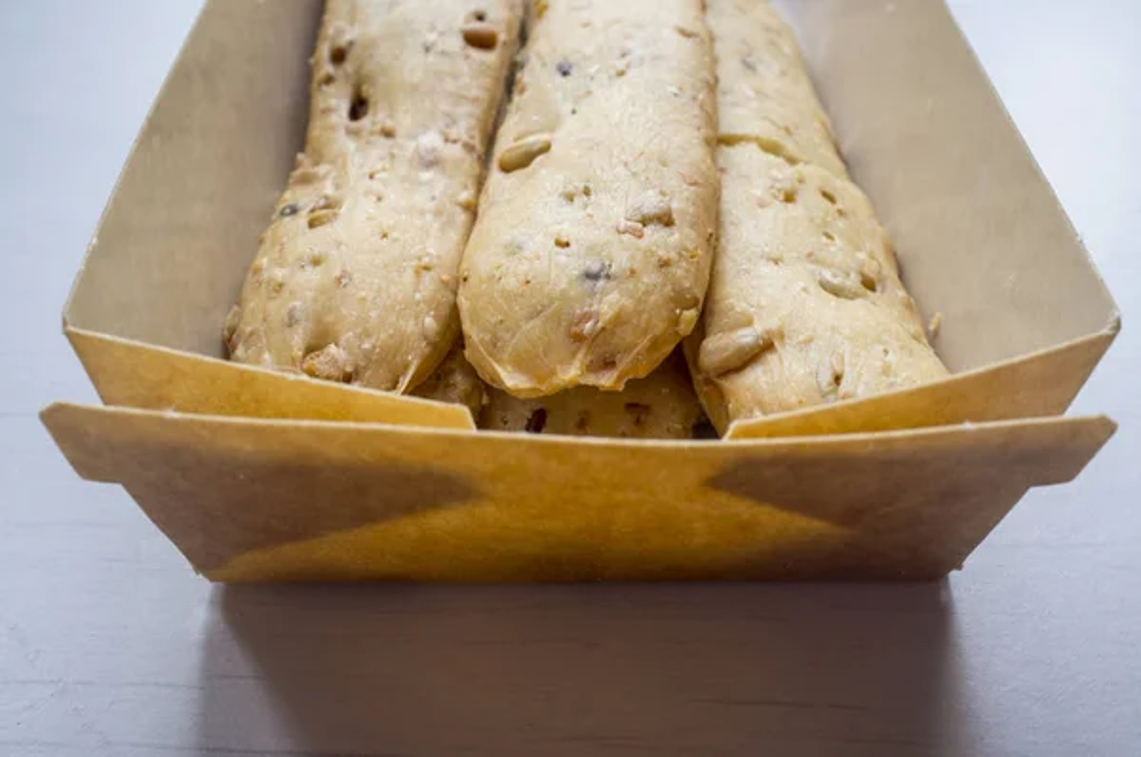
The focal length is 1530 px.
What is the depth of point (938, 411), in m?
0.207
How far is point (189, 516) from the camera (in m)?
0.215
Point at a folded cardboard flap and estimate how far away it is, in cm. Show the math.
Position in the image: (569, 497)
Opposite edges: (75, 466), (1071, 474)
Span in pixels = sqrt((1071 - 75)^2 + (474 - 466)^2) = 996 px
Physical span ≈ 13.5 cm
Depth = focal length * physical span / span in pixels = 1530 * 13.5 / 996 = 20.7 cm
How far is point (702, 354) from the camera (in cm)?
23.7
